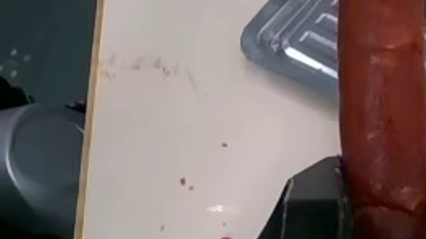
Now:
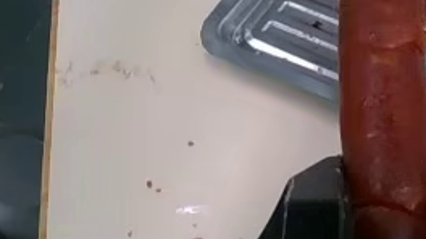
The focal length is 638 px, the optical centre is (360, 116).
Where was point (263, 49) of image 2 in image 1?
[299, 58]
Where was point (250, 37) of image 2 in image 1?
[287, 46]
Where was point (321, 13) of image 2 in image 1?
hidden
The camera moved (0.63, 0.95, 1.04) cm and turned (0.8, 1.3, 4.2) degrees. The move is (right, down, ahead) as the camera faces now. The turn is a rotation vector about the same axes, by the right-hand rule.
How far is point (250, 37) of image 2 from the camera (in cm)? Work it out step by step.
Match in image 1: (287, 46)
Lens distortion: small
Without the rotation = (287, 46) rotated by (-0.8, -1.3, -4.2) degrees = (268, 61)
Shift in y = 61 - 37 = 24 px
Pixels from centre = 61 - 116 = -55 px
Depth = (focal length * move down - pixels from centre * move ahead) / shift = (638 * 0.95 - (-55) * 1.04) / 24 = (606.1 - (-57.2)) / 24 = 663.3 / 24 = 27.6 cm
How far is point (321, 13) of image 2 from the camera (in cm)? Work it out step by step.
Match in image 1: hidden, so can't triangulate
Depth by eye ~ 27.7 cm
